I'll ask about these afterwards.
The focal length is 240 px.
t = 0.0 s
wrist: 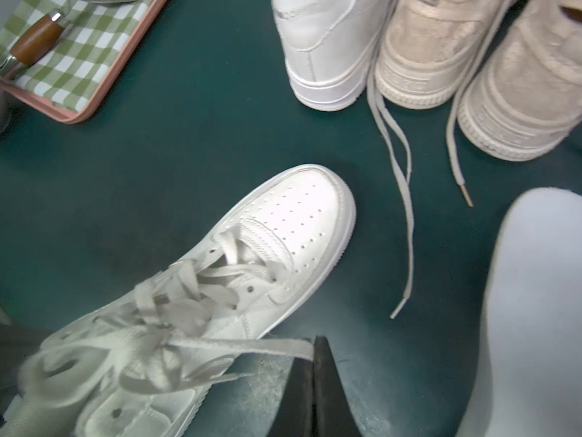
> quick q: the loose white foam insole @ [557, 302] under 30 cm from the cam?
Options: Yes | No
Yes
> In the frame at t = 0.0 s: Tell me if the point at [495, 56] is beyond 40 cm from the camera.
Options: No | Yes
No
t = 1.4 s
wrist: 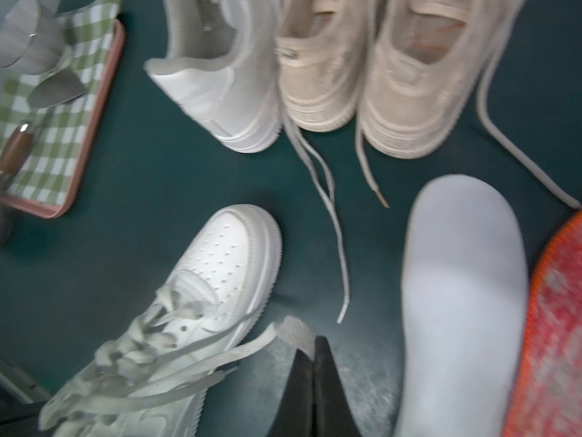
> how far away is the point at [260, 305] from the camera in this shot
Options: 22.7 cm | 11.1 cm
22.7 cm
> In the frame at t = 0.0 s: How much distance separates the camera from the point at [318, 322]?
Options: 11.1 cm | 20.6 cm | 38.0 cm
20.6 cm
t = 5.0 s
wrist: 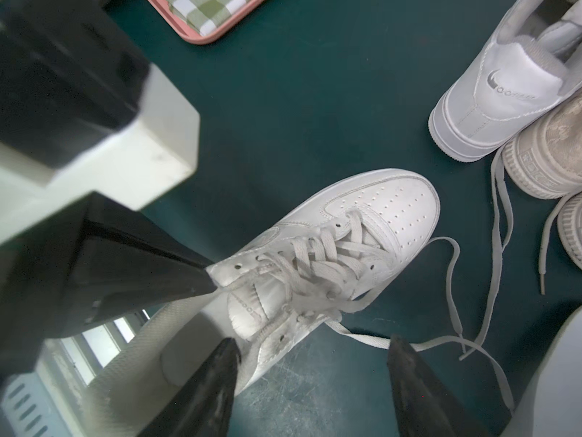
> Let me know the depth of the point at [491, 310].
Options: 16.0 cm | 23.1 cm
23.1 cm
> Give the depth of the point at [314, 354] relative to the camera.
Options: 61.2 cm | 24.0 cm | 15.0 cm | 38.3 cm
24.0 cm
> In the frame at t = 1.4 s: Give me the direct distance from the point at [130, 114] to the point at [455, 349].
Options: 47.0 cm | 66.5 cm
47.0 cm
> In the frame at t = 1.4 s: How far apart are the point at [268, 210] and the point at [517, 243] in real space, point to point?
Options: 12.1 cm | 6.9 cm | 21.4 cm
21.4 cm
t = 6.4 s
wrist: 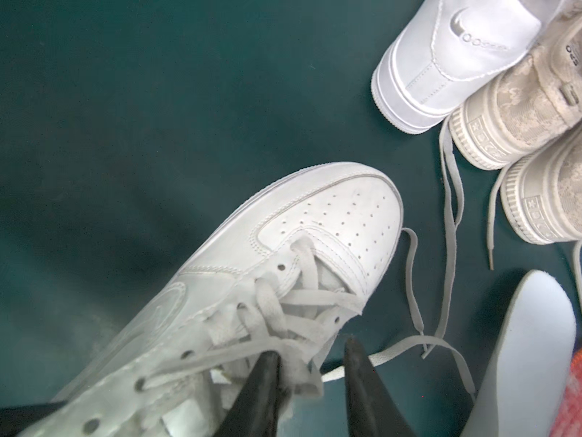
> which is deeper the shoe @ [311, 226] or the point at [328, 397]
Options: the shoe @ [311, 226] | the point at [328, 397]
the point at [328, 397]
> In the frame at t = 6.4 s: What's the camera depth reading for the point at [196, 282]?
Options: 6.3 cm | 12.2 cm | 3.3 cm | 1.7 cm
12.2 cm
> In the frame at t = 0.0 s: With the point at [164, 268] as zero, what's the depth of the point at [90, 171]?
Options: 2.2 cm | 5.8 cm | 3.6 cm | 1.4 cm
5.8 cm
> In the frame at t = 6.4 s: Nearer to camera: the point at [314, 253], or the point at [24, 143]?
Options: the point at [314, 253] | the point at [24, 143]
the point at [314, 253]
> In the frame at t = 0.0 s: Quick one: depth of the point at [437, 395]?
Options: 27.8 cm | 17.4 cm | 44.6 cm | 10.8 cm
17.4 cm
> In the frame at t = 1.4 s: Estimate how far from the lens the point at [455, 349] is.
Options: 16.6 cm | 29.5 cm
16.6 cm
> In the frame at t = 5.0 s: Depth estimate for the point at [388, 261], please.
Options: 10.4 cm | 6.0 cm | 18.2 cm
18.2 cm
